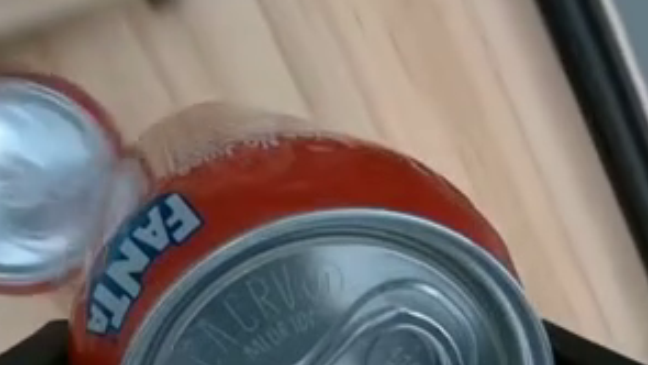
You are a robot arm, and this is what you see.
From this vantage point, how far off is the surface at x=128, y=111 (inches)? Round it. Looks like 12 in.
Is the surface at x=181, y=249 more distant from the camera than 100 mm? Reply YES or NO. NO
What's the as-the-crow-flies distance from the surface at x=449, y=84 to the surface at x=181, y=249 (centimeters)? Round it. Straight line: 30 cm.
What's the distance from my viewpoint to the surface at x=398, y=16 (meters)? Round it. Maybe 0.35 m.
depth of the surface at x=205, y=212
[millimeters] Roughly 76 mm from the viewpoint.
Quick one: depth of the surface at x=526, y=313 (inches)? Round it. About 3 in.
